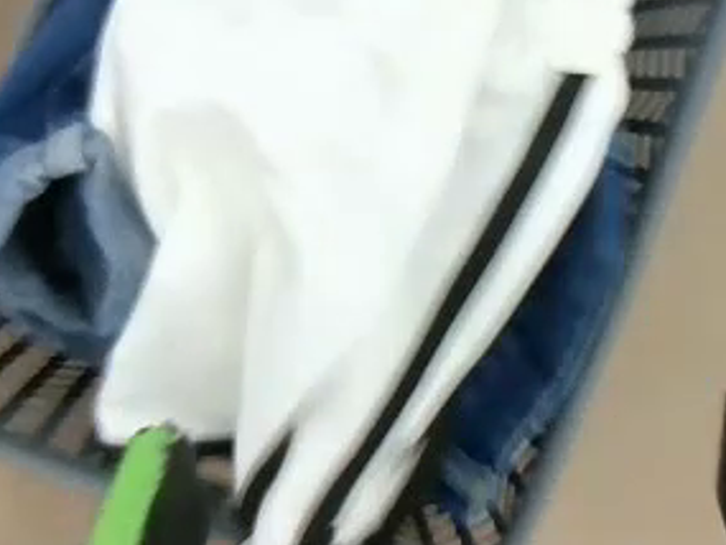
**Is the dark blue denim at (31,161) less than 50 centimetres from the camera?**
Yes

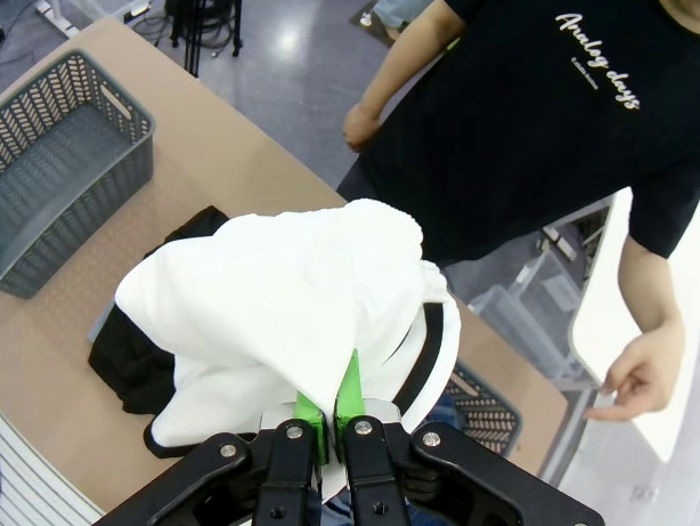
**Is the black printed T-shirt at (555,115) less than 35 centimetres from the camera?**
No

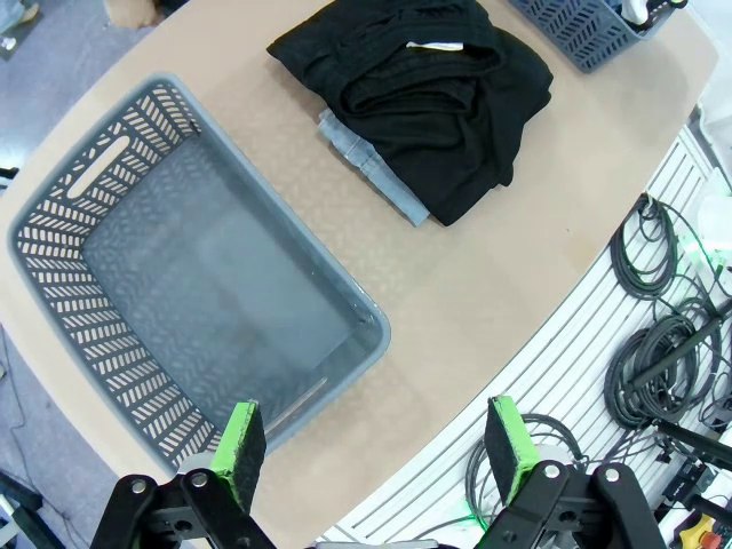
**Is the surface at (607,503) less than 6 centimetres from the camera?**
No

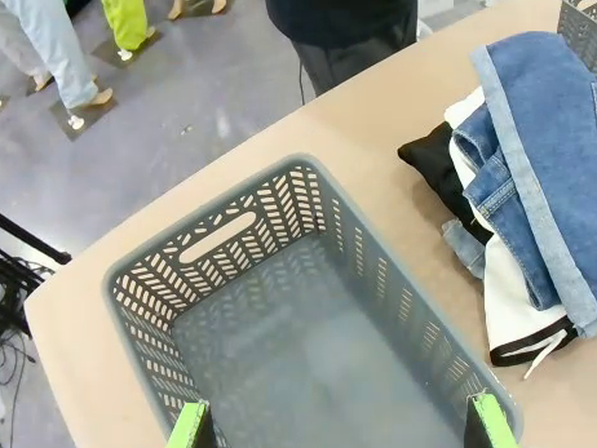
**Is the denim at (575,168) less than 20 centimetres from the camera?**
No

